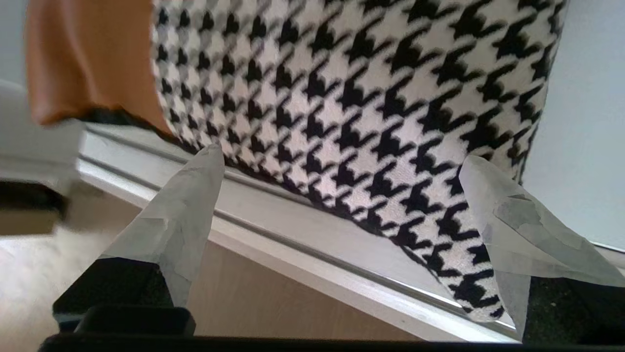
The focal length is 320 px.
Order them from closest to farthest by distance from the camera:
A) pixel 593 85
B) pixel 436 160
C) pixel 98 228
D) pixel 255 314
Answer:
pixel 436 160 → pixel 593 85 → pixel 255 314 → pixel 98 228

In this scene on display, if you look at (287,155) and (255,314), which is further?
(255,314)

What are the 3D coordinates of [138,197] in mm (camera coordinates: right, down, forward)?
(-222, 26, 395)

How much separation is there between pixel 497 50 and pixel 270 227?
236 millimetres

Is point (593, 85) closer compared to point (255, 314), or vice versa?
point (593, 85)

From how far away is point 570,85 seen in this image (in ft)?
0.688

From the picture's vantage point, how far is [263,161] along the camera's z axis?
0.207m

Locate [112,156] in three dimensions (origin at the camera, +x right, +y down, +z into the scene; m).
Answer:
(-0.280, -0.027, 0.430)

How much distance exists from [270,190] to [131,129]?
0.791 feet

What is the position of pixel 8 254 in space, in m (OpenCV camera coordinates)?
(-0.617, 0.156, 0.627)

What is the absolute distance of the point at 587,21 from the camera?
0.680ft

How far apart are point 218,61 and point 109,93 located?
16.6 centimetres

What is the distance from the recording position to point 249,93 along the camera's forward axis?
0.194 meters

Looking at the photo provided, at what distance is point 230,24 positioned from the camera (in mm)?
188

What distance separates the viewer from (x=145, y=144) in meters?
0.402

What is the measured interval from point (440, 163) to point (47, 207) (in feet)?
2.222

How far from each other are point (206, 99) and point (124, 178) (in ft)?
0.911

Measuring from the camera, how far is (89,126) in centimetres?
45.9

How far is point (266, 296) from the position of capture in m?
0.384

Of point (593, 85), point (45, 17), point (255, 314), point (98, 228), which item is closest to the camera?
point (593, 85)

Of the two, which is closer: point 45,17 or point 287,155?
point 287,155

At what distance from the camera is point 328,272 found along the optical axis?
27.5 cm

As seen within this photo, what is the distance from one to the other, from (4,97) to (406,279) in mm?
509
